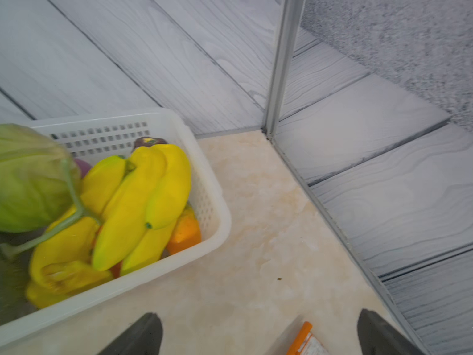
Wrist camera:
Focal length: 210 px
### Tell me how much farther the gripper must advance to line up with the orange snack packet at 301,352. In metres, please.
0.078

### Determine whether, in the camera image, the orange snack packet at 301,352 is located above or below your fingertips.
Below.

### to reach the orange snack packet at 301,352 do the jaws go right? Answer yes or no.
Yes.

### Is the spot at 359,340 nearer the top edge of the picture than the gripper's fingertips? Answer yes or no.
No.

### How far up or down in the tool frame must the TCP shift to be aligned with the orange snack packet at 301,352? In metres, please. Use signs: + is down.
0.173

